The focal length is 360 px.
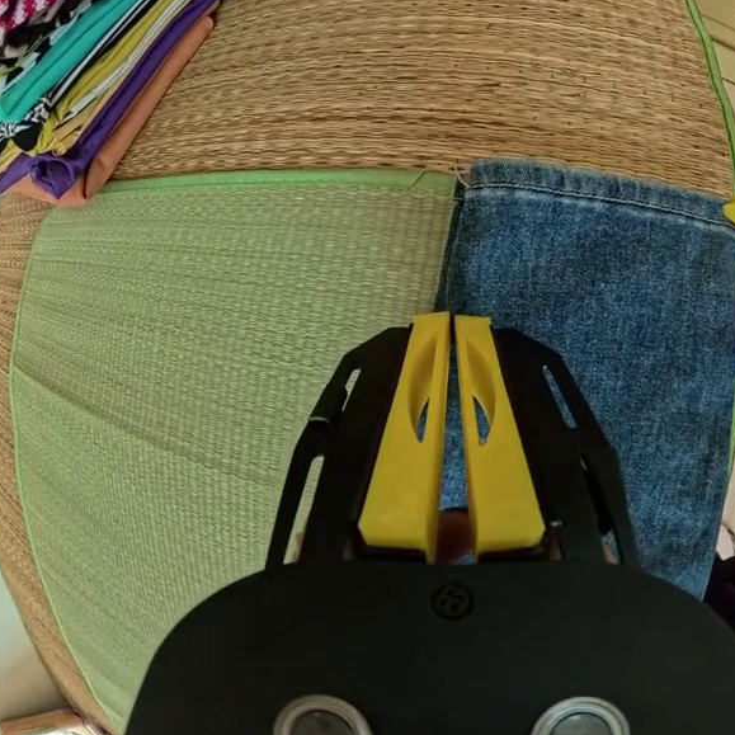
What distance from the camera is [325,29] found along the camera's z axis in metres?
0.291

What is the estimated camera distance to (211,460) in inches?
12.83

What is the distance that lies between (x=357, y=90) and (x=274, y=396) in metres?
0.291

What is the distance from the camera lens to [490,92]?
243 millimetres

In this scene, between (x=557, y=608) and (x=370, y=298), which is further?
(x=370, y=298)

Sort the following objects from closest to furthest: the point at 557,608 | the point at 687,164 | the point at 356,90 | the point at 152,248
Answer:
the point at 557,608 → the point at 687,164 → the point at 356,90 → the point at 152,248

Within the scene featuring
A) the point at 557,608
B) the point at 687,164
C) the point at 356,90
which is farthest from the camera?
the point at 356,90

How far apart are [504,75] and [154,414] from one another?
474 mm

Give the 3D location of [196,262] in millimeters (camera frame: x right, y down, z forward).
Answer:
(-172, -97, 328)

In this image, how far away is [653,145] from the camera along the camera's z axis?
0.198m

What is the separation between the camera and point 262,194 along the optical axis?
0.307 m

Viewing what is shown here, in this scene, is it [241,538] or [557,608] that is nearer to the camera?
[557,608]

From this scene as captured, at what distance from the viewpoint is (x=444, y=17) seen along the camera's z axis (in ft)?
0.823

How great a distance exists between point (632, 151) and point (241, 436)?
0.422 meters

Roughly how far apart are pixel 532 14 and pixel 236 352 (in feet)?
1.466

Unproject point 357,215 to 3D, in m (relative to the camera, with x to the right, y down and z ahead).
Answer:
(-0.012, -0.124, 0.280)

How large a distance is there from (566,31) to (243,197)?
1.200 feet

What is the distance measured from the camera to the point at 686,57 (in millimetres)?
169

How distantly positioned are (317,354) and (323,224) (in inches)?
4.30

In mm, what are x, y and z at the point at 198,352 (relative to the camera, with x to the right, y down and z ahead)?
(-161, -12, 326)

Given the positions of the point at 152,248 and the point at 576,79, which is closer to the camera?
the point at 576,79

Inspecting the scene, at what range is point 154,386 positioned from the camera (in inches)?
13.66

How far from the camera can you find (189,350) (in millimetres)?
330
